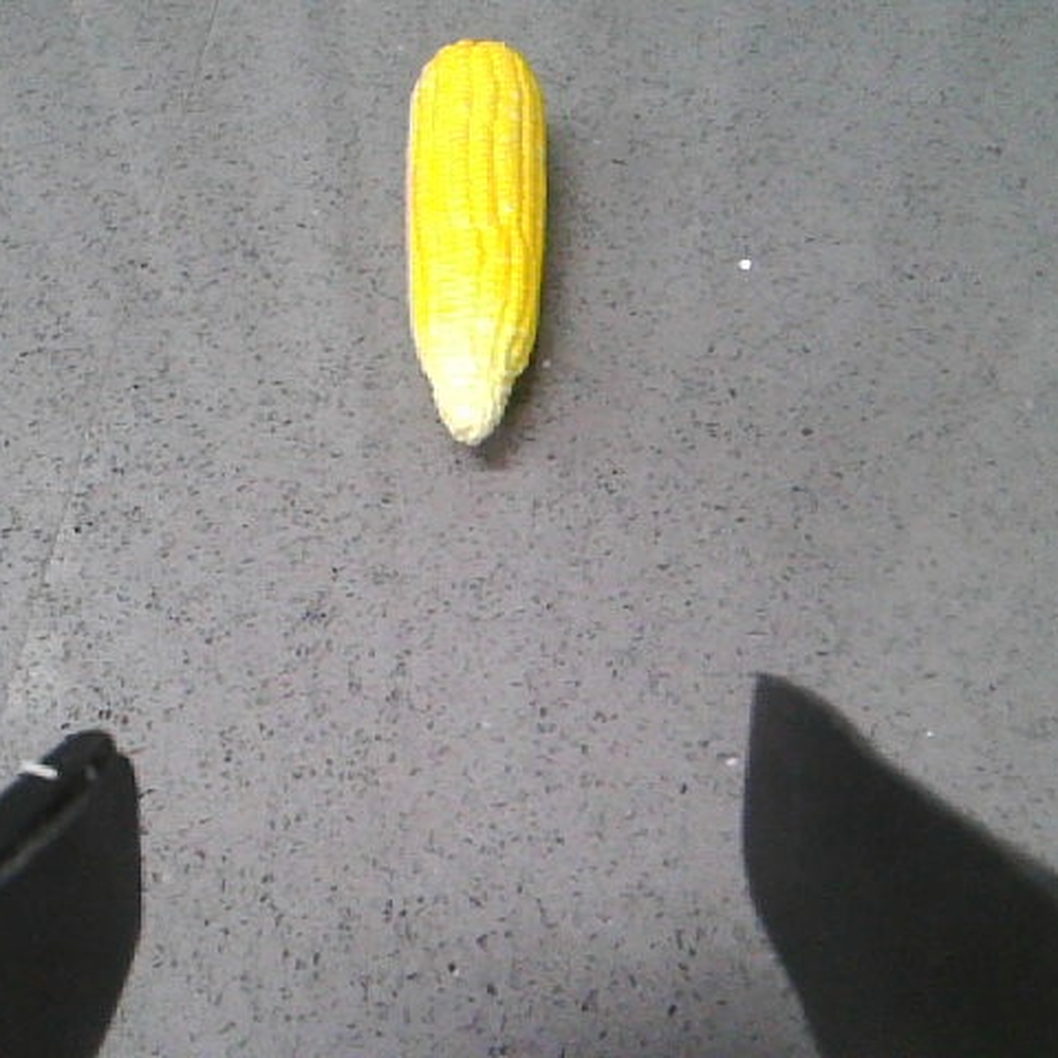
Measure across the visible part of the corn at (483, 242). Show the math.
Physical span ≈ 4.5 cm
Endpoints: (408, 242), (543, 242)
Span in pixels = 543 - 408 = 135 px
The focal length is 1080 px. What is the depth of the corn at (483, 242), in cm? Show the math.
Distance = focal length * physical span / span in pixels = 1080 * 4.5 / 135 = 36.0 cm
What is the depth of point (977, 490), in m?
0.34
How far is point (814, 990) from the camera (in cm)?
10.1
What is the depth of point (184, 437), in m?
0.36
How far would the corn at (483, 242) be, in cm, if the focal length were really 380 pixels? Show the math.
Distance = focal length * physical span / span in pixels = 380 * 4.5 / 135 = 12.7 cm
